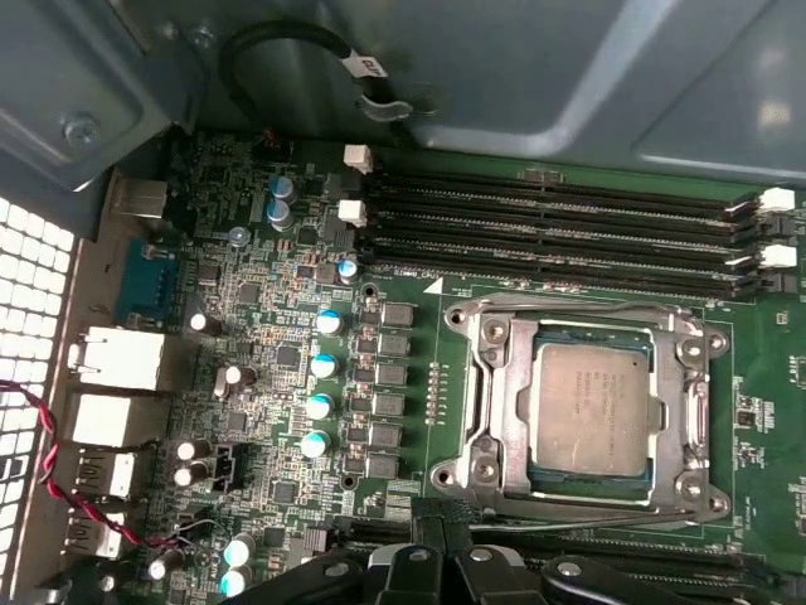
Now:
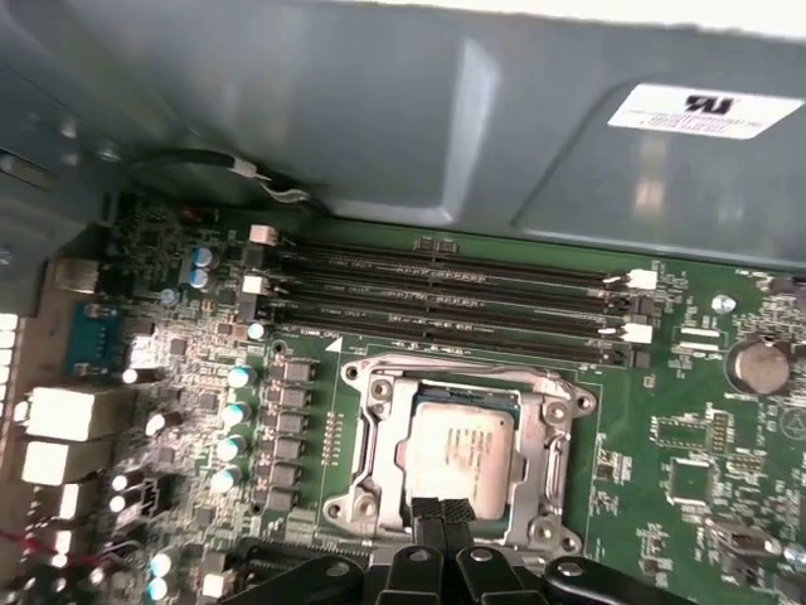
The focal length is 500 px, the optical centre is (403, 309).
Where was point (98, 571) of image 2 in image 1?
[159, 564]
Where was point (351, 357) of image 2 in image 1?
[455, 299]
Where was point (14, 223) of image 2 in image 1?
[106, 87]
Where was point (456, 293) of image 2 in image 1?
[569, 225]
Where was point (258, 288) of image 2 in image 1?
[357, 214]
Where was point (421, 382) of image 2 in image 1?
[539, 322]
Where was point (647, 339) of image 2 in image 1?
[793, 262]
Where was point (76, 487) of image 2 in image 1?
[130, 458]
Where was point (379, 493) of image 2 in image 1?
[500, 452]
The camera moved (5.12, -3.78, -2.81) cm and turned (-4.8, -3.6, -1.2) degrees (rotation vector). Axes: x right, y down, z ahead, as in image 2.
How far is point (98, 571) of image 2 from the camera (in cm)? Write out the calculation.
In image 1: (159, 564)
Lens distortion: small
Corrected for the turn = (159, 564) rotated by (4.8, 3.6, 1.2) degrees = (200, 503)
Disparity in x = 200 - 98 = 102 px
Pixels from centre = 200 - 403 = -203 px
Depth = (focal length · move right - pixels from centre · move ahead) / disparity = (500 · 5.12 - (-203) · (-2.81)) / 102 = (2560 - 570.43) / 102 = 1989.57 / 102 = 19.5 cm
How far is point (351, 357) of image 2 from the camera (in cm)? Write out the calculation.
In image 1: (455, 299)
Lens distortion: small
Corrected for the turn = (455, 299) rotated by (4.8, 3.6, 1.2) degrees = (488, 258)
Disparity in x = 488 - 351 = 137 px
Pixels from centre = 488 - 403 = 85 px
Depth = (focal length · move right - pixels from centre · move ahead) / disparity = (500 · 5.12 - 85 · (-2.81)) / 137 = (2560 - (-238.85)) / 137 = 2798.85 / 137 = 20.4 cm
